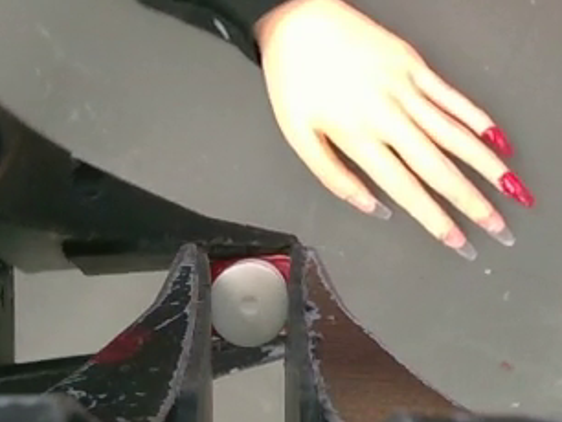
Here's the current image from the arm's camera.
- Tell me the distance between the camera and the surface at (168, 173). Measure in centimetres.
- 44.0 centimetres
- If you measured straight from the surface at (168, 173) to the surface at (478, 63) with a ruler, what would you get? Measure in centimetres.
- 19.7 centimetres
- dist the surface at (184, 133) to the surface at (478, 109)? Measure in centimetres.
- 17.5 centimetres
- Under 20 centimetres from the camera, the surface at (342, 99)?
- no
- How far away from the viewer does the surface at (10, 204) sit? Measure in centimetres.
- 12.2 centimetres
